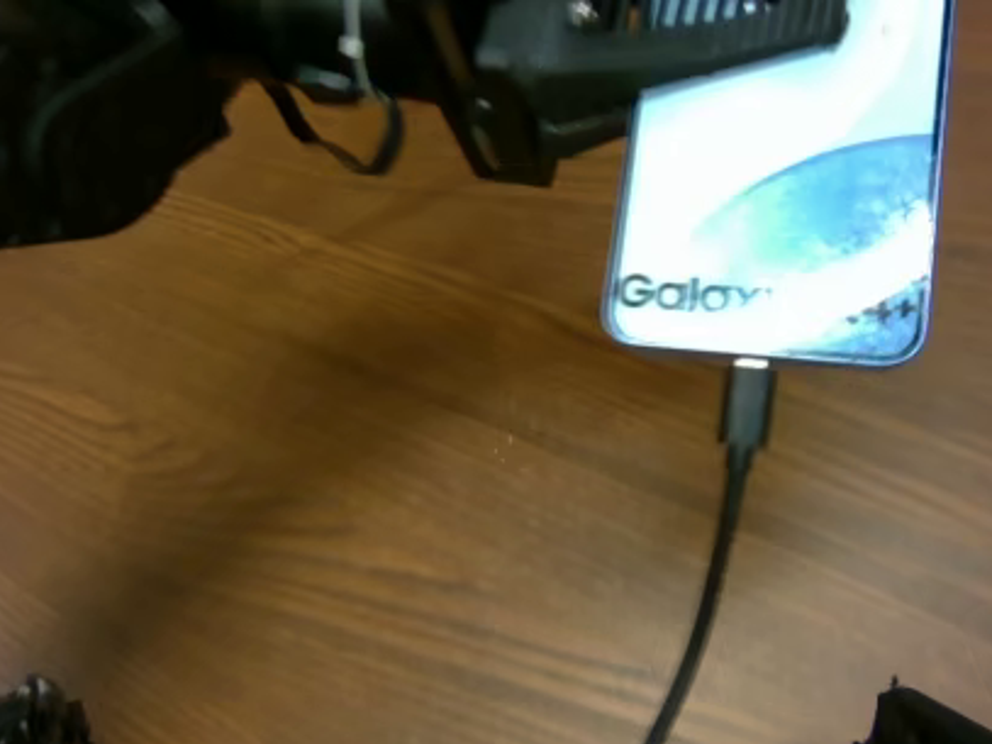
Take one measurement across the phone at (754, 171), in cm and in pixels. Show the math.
Real span ≈ 7.2 cm
Opposite edges: (626, 162), (937, 186)
Apparent span = sqrt((937 - 626)^2 + (186 - 162)^2) = 312 px
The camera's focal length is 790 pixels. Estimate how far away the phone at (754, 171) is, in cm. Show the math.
Depth = focal length * real span / apparent span = 790 * 7.2 / 312 = 18.2 cm
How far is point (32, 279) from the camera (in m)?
0.577
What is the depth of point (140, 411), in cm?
50.8
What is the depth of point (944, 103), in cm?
18.4
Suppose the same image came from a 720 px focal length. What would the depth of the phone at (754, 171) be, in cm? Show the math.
Depth = focal length * real span / apparent span = 720 * 7.2 / 312 = 16.6 cm
